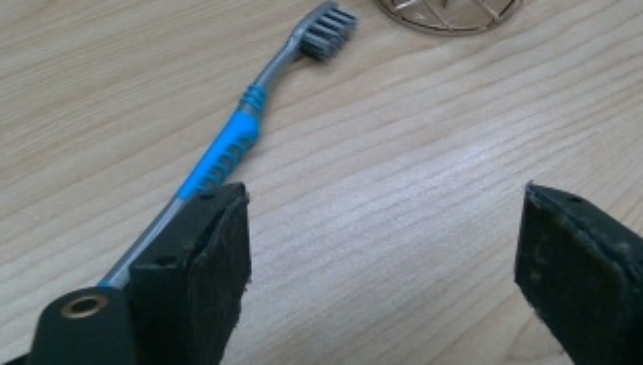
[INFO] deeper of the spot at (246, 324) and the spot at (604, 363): The spot at (246, 324).
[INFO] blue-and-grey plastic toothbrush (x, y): (233, 145)
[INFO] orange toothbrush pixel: Not in frame.
